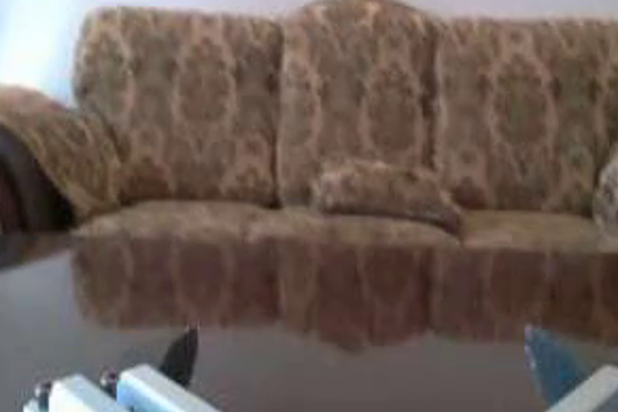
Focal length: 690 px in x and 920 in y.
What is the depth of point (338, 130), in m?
2.397
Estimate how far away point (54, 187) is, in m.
1.886
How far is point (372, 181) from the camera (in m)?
1.983
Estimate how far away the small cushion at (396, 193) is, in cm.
194.9
